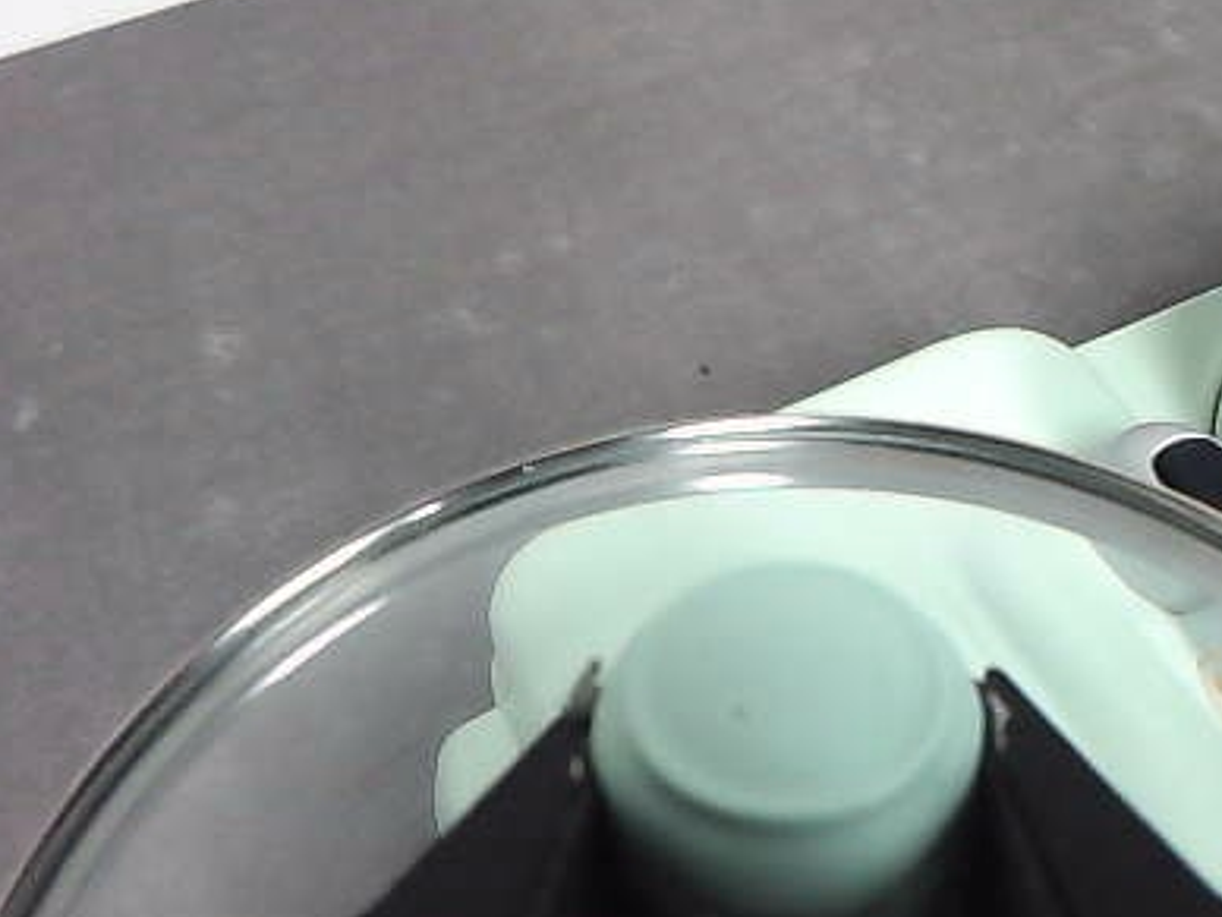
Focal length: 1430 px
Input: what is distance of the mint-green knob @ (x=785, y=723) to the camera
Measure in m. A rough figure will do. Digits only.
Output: 0.10
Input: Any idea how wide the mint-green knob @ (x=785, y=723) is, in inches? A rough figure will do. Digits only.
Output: 1
